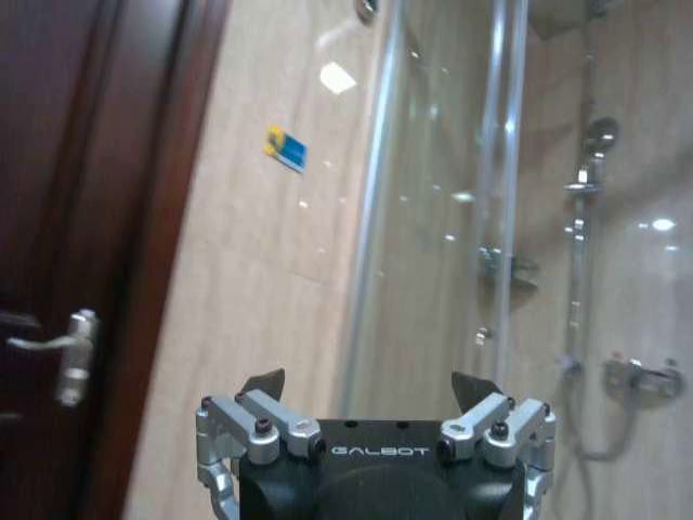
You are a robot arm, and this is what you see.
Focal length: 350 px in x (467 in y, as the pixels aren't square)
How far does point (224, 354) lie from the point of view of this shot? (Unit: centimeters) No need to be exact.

74 cm

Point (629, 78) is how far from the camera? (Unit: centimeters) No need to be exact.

120 cm

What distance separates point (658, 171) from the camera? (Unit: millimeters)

1099 mm

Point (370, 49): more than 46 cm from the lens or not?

yes

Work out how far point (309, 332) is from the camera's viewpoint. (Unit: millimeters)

879 mm

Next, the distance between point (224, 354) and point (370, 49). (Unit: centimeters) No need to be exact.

75 cm

